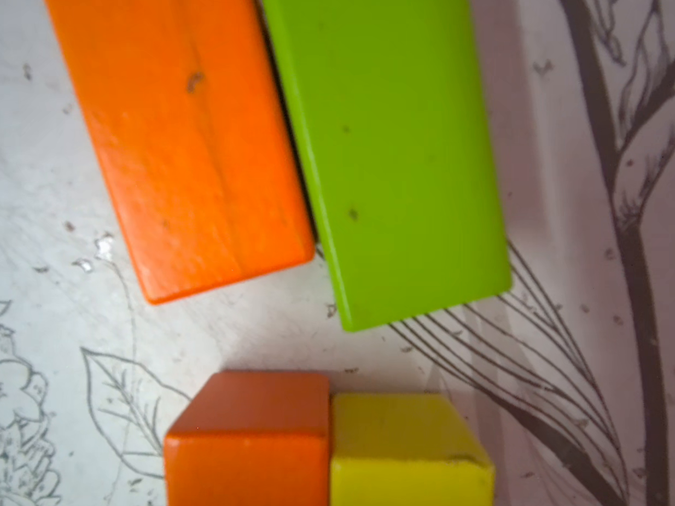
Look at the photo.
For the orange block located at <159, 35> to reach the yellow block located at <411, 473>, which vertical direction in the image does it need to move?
Down
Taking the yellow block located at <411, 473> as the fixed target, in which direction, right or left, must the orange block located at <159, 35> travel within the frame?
Right
